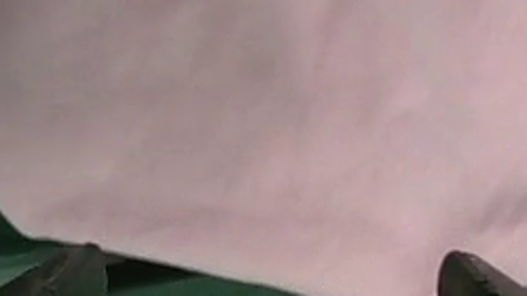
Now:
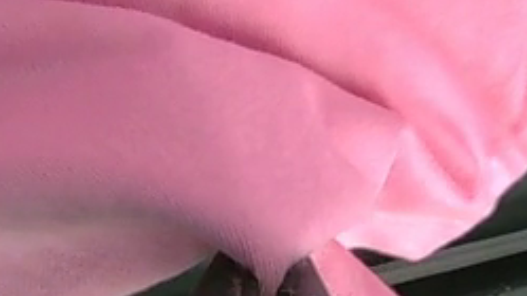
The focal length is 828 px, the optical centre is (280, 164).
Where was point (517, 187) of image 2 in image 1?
out of view
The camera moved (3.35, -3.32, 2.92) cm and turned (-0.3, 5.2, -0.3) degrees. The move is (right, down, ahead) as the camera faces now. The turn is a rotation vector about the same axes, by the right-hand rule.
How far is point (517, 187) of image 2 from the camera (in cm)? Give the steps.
Same point in image 1: out of view, so can't triangulate
Estimated depth ≈ 21.8 cm
